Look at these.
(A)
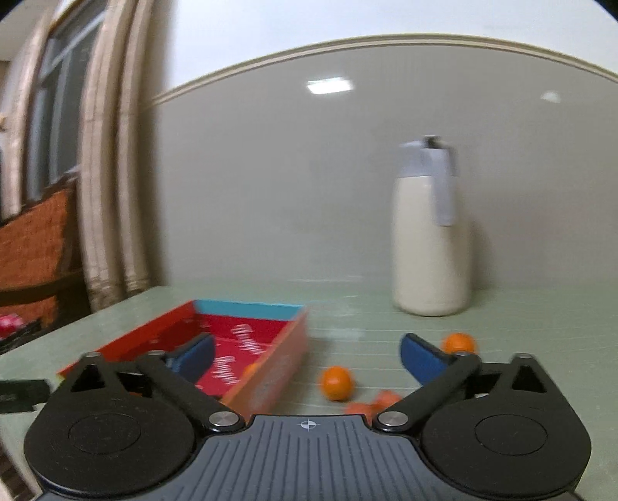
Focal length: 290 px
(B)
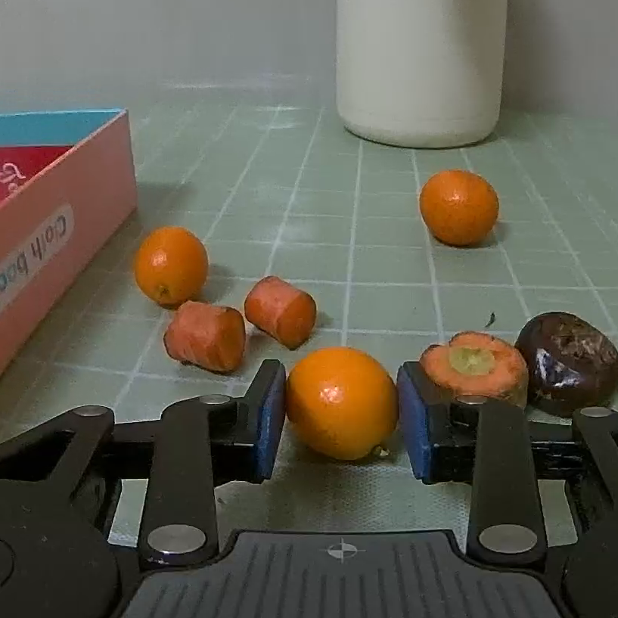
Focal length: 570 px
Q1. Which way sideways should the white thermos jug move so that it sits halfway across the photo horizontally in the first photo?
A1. Left.

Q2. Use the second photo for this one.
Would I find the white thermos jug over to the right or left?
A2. Right.

